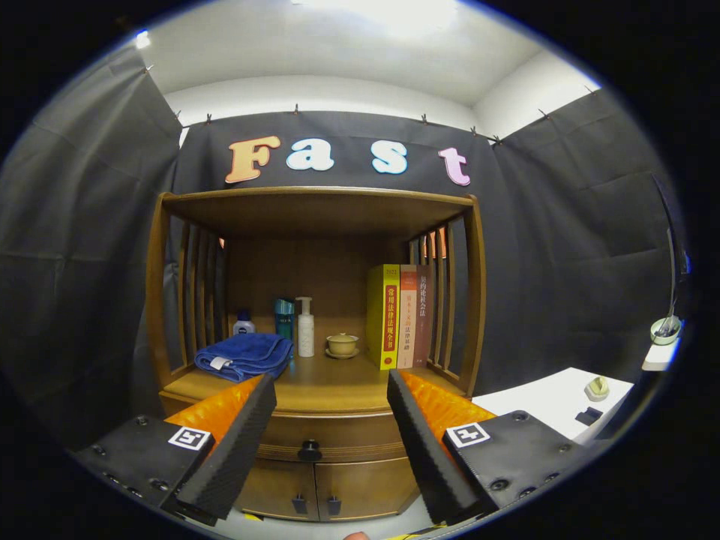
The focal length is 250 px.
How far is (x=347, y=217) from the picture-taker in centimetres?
52.4

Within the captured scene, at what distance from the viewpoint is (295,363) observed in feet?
1.804

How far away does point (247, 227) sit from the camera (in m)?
0.557

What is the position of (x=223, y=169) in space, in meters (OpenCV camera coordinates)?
(-0.651, -0.585, 0.983)

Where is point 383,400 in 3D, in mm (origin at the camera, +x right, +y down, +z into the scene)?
(46, 253, 361)

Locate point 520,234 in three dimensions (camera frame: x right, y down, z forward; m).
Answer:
(0.927, -0.240, 1.178)

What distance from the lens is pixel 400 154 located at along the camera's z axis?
1.145 metres

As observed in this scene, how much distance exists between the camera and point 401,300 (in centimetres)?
54.5

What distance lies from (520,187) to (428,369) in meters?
1.366

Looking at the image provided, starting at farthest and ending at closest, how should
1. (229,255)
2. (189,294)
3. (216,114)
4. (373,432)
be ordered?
(216,114) → (229,255) → (189,294) → (373,432)

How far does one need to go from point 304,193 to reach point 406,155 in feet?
3.300

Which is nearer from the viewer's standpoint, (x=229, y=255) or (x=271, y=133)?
(x=229, y=255)

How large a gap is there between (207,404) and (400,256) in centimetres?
72.7

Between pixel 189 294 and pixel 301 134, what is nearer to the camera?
pixel 189 294

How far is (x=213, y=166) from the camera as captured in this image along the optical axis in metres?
0.976

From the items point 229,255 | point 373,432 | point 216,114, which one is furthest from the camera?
point 216,114

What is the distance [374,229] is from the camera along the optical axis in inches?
24.40

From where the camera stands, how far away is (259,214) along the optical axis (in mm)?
477

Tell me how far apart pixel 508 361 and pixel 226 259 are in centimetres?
138.9

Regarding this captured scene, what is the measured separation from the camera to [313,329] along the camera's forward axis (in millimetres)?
640

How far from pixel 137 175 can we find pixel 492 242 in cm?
174.2

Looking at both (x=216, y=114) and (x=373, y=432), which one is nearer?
(x=373, y=432)

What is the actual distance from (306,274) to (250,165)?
0.769m
